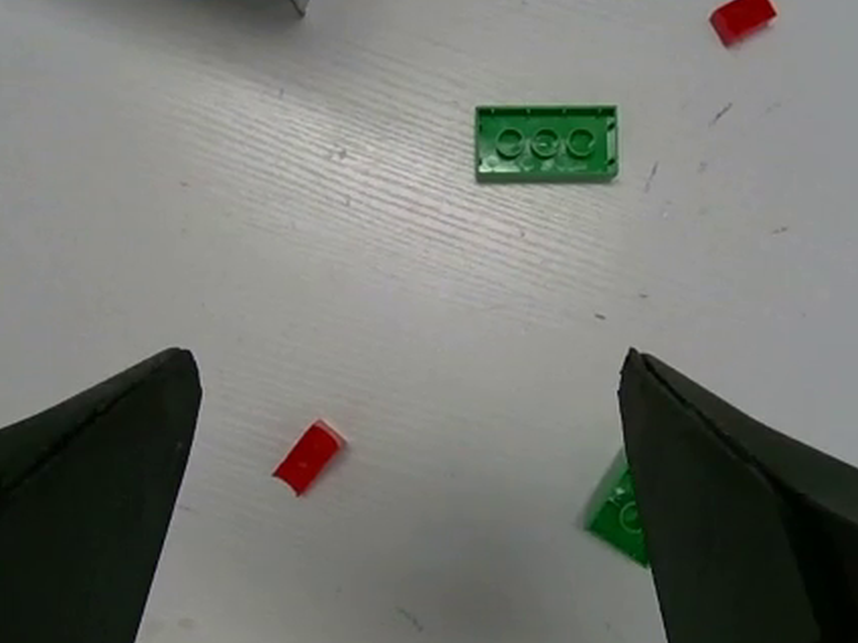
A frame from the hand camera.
Would you be wrong to say the red lego at (739,17) is in neither the centre nor the right of the picture?
[1] yes [2] no
-> [1]
Should a rope on the red lego at (739,17) be pulled rightwards to centre it in the frame?
[1] no [2] yes
-> [1]
